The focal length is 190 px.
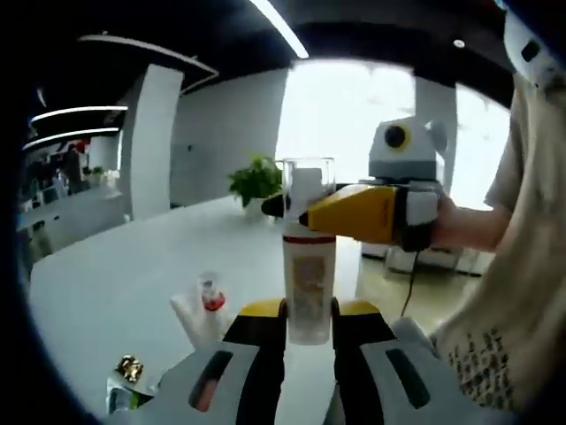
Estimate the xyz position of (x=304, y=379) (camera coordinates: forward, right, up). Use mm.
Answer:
(240, 5, -284)

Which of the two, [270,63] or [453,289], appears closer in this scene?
[453,289]

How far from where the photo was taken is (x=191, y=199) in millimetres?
2796

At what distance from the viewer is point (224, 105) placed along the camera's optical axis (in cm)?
234.1

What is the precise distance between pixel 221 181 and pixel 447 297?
11.070 feet

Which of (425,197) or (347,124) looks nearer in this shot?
(425,197)

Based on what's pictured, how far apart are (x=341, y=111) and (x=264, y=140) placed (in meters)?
1.080

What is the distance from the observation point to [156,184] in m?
2.123

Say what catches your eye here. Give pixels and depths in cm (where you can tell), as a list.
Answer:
- white table [106,275]
- potted plant [254,184]: 96.1 cm
- small red-capped bottle [209,297]: 24.4 cm

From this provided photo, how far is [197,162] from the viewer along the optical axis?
8.621ft

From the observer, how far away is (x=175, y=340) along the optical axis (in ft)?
0.837

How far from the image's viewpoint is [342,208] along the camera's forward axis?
0.257 feet

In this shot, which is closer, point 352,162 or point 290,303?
point 290,303

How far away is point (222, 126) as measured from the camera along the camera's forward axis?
95.34 inches

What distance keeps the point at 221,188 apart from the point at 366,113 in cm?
227.4

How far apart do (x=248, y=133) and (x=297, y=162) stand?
2.674 m

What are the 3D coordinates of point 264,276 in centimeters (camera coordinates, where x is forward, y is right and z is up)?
(54.6, -11.2, -17.8)

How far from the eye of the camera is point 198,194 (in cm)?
274.9
